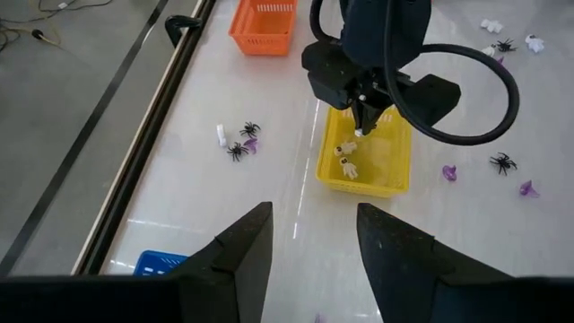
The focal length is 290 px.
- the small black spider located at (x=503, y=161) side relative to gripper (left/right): Right.
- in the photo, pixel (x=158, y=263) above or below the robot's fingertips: Below.
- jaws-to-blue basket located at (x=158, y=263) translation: 6.8 in left, 7.2 in down, 7.8 in forward.
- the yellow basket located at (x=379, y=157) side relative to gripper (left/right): Right.
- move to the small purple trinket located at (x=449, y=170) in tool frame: 8.5 in right, 3.7 in down, 11.3 in forward.
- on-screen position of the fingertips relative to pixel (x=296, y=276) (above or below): Above.
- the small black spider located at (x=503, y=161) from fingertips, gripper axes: 11.5 in right, 3.2 in down, 11.4 in forward.
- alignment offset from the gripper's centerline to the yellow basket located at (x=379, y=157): 4.8 in right, 3.2 in down.
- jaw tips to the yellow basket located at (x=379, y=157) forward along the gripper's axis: 12.2 in.
